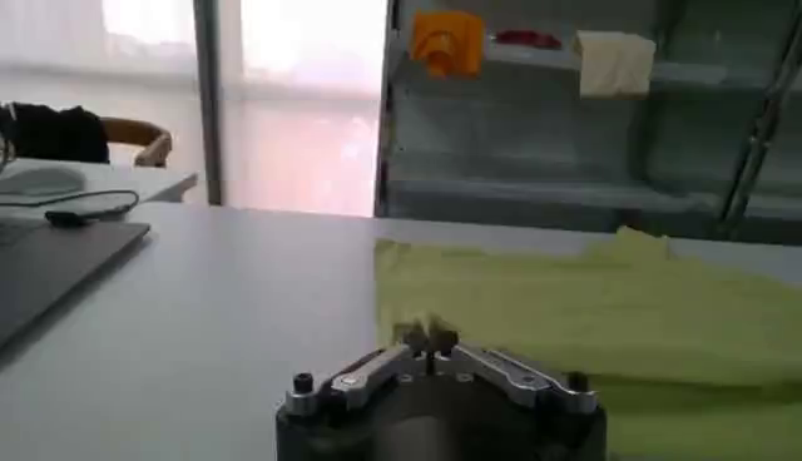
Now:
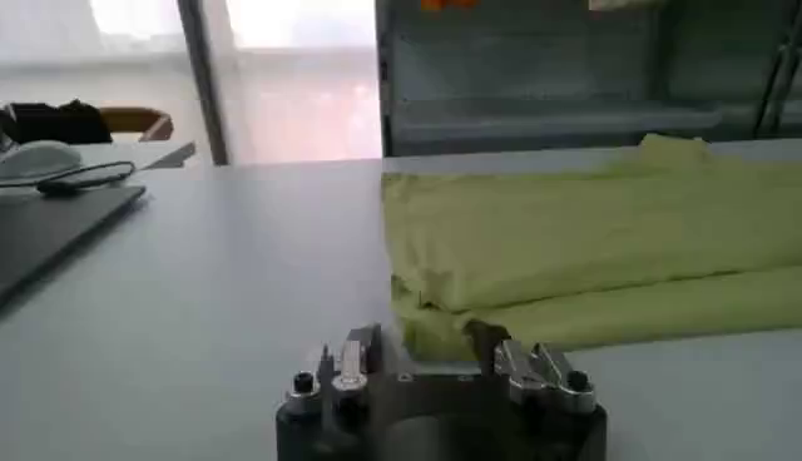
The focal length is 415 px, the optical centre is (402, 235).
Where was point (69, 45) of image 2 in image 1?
[81, 54]
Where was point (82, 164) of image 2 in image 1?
[86, 188]
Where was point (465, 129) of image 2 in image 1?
[456, 187]
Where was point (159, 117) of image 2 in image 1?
[159, 133]
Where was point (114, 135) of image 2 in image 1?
[111, 146]
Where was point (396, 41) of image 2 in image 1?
[399, 95]
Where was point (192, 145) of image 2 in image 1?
[194, 177]
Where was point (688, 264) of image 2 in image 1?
[644, 370]
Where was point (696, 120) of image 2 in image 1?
[669, 204]
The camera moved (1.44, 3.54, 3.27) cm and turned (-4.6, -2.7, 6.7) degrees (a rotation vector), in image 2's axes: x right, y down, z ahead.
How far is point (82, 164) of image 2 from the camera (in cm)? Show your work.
Same point in image 1: (86, 188)
Lens distortion: small
Without the rotation = (86, 188) rotated by (4.6, 2.7, -6.7) degrees = (108, 191)
Disparity in y = 191 - 164 = 27 px
Pixels from centre = 191 - 235 = -44 px
Depth = (focal length * move down - pixels from centre * move ahead) / disparity = (415 * 3.54 - (-44) * 3.27) / 27 = (1469.1 - (-143.88)) / 27 = 1612.98 / 27 = 59.7 cm
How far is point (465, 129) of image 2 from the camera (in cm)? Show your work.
Same point in image 1: (456, 187)
Lens distortion: small
Without the rotation = (456, 187) rotated by (4.6, 2.7, -6.7) degrees = (469, 145)
Disparity in y = 145 - 129 = 16 px
Pixels from centre = 145 - 235 = -90 px
Depth = (focal length * move down - pixels from centre * move ahead) / disparity = (415 * 3.54 - (-90) * 3.27) / 16 = (1469.1 - (-294.3)) / 16 = 1763.4 / 16 = 110.2 cm
